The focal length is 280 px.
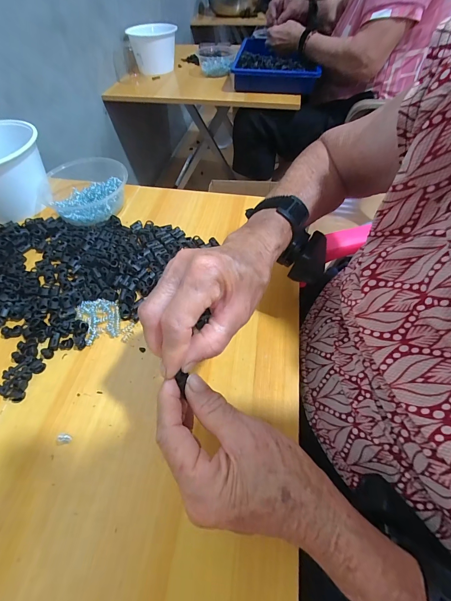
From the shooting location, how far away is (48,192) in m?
0.46

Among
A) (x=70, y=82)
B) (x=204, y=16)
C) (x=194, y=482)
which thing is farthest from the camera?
(x=204, y=16)

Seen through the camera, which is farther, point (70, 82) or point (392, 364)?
point (70, 82)

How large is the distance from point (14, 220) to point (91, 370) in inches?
12.74

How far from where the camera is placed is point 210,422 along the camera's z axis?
0.21 meters

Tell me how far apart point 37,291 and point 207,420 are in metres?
0.30

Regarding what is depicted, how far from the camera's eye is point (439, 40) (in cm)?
19.9

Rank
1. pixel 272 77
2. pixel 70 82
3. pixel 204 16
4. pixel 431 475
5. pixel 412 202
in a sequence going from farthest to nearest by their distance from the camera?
pixel 204 16 > pixel 272 77 > pixel 70 82 > pixel 431 475 > pixel 412 202

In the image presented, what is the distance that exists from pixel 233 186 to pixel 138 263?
2.197 feet

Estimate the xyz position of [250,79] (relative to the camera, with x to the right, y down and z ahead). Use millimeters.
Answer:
(66, -623, 717)

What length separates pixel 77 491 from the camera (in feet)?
0.87

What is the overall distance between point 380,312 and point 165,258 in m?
0.27

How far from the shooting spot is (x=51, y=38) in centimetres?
54.0

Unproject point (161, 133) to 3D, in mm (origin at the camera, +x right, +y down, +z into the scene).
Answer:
(-348, -905, 1373)

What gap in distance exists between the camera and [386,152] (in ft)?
0.83

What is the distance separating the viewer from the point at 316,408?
1.113 feet

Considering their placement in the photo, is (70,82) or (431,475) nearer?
(431,475)

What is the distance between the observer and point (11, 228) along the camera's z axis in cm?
41.0

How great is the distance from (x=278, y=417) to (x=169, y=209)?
1.187 feet

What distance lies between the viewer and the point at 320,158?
319mm

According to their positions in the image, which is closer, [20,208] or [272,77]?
[20,208]

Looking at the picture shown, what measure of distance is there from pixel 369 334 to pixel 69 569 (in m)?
0.30

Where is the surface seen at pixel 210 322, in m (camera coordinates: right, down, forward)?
(-0.014, 0.013, 0.220)
